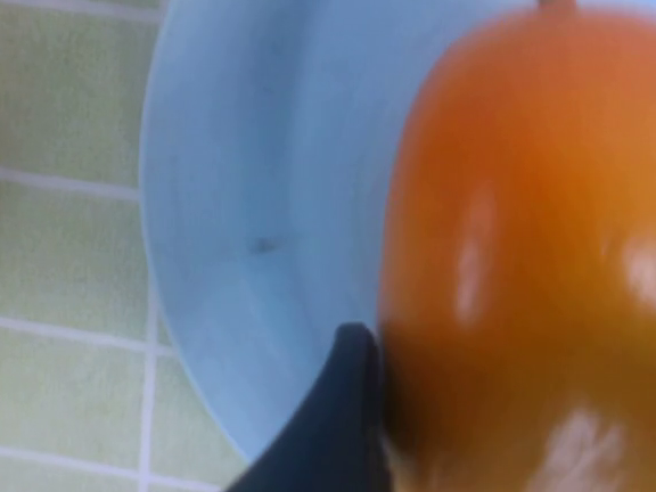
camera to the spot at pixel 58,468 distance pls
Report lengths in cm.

20.2 centimeters

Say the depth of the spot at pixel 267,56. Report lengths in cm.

14.6 centimeters

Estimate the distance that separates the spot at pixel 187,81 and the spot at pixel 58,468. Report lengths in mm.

124 millimeters

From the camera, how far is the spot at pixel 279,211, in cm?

15.8 centimeters

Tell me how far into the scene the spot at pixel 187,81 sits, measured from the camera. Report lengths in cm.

14.7 centimeters

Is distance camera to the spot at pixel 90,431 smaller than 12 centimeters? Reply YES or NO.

NO

